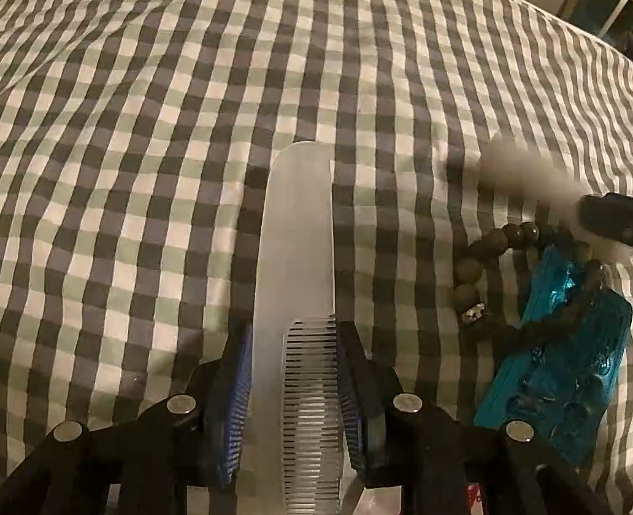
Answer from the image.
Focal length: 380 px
Query: Camera-wise, point (559, 14) or point (313, 443), which is closer?
A. point (313, 443)
B. point (559, 14)
Result: A
Query: camera to the bed at (60, 124) distance pls
A. 9.9 centimetres
B. 19.9 centimetres
C. 28.3 centimetres
D. 14.0 centimetres
Result: D
Query: please estimate depth for the comb at (295, 307)
A. 3.6 centimetres
B. 13.2 centimetres
C. 6.9 centimetres
Result: B
